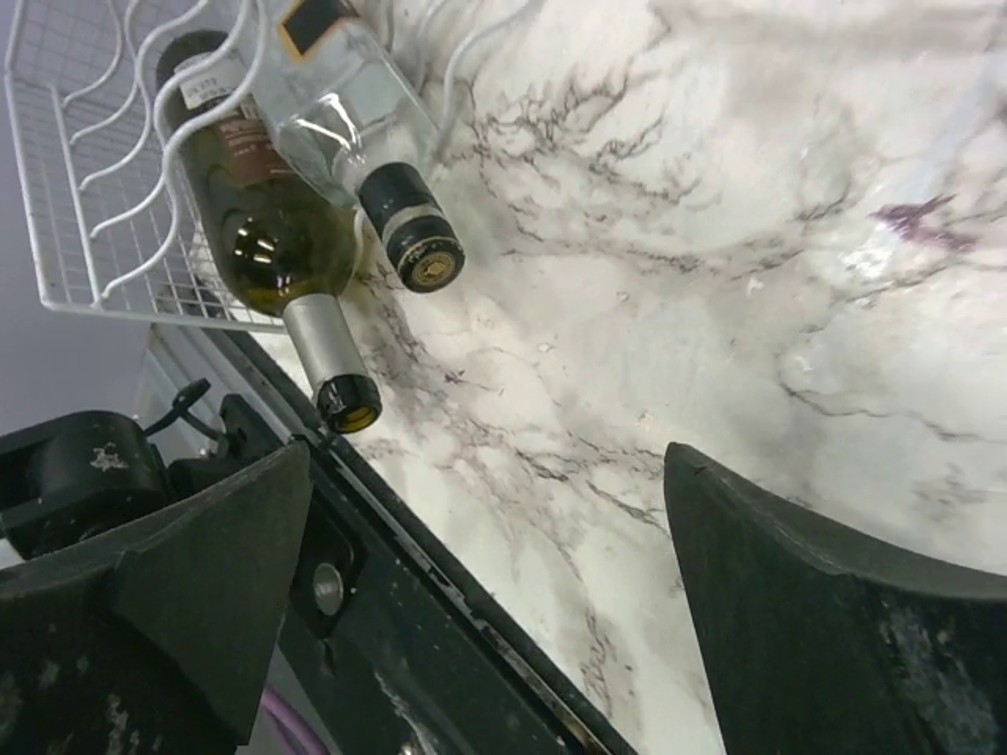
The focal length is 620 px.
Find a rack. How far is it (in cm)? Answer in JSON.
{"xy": [68, 47], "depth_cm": 45.8}
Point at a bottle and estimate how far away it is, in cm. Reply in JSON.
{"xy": [348, 121], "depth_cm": 27.6}
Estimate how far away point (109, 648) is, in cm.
7.5
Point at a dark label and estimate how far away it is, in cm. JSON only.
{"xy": [302, 32], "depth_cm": 28.2}
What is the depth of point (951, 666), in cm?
5.5
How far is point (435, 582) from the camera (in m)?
0.31
